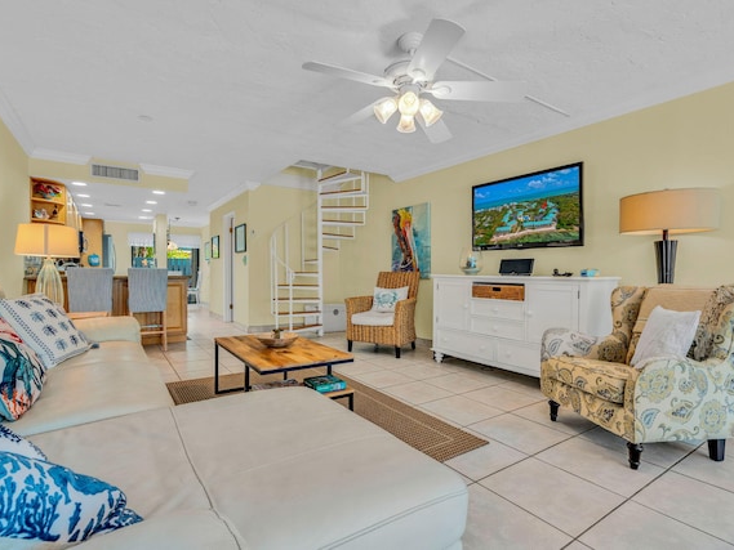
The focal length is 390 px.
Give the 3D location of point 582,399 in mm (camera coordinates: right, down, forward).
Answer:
(1237, 721, 2275)

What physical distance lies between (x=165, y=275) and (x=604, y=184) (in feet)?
15.3

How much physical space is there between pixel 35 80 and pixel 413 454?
11.8 ft

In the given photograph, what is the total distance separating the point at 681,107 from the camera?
2.93 m

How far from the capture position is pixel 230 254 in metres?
7.21

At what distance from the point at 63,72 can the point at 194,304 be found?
8968 mm

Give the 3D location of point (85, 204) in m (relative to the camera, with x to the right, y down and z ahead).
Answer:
(-4.98, -1.25, 6.67)

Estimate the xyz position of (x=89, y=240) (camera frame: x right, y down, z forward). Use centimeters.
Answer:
(-654, -82, 889)

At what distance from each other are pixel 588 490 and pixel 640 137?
273cm

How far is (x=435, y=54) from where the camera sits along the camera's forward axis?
197cm

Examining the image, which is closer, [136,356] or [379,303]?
[136,356]

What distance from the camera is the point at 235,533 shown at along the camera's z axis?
63 centimetres

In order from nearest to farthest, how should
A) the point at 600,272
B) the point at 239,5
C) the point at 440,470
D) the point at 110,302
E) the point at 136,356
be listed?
the point at 440,470 → the point at 239,5 → the point at 136,356 → the point at 600,272 → the point at 110,302

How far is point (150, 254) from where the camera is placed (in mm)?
9872

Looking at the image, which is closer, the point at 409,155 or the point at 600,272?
the point at 600,272

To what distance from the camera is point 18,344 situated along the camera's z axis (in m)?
1.71

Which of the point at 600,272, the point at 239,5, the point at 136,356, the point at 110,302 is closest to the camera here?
the point at 239,5

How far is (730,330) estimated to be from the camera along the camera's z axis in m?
2.06

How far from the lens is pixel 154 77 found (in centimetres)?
273

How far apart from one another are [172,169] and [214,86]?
2.81 metres

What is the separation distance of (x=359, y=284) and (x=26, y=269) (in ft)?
14.3

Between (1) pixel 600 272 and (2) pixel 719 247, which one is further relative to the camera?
(1) pixel 600 272

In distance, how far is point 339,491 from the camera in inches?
36.6
